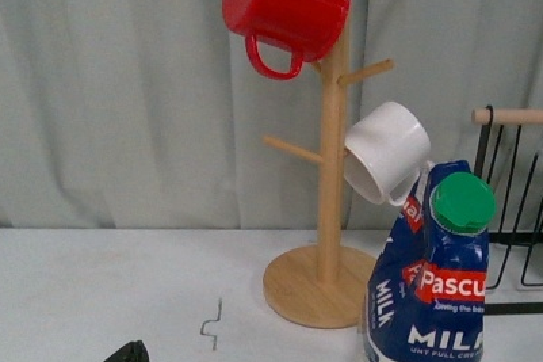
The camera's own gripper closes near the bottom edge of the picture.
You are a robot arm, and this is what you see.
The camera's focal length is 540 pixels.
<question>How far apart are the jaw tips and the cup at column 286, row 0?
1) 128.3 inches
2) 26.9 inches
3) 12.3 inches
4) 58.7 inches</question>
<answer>3) 12.3 inches</answer>
